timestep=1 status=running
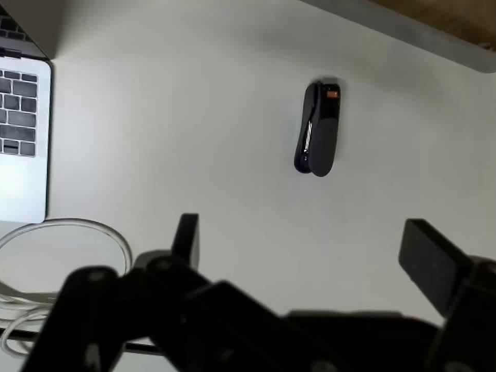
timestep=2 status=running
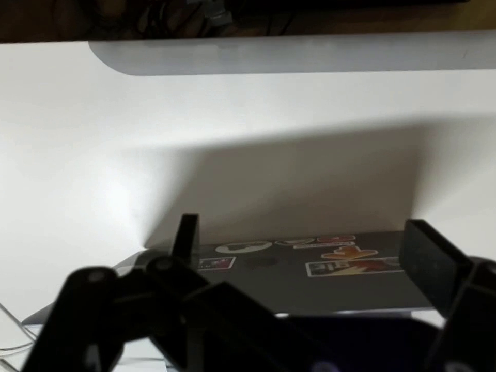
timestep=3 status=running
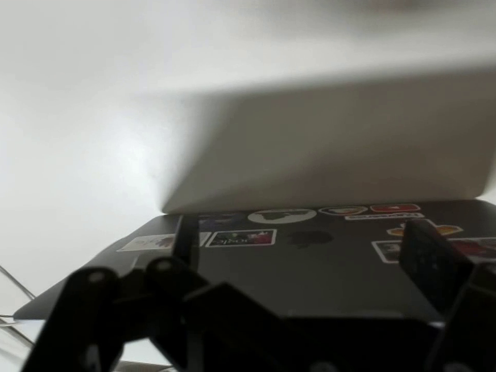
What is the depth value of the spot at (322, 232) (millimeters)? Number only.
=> 284
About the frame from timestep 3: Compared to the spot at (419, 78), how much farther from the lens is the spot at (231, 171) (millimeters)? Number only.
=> 49
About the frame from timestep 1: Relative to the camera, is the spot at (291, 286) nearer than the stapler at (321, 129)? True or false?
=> false
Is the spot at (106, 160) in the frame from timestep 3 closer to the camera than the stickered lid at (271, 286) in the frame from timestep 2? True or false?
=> false
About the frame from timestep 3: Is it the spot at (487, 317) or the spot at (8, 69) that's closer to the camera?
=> spot at (487, 317)
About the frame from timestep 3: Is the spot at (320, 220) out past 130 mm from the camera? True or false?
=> true
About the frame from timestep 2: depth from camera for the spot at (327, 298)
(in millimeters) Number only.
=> 231
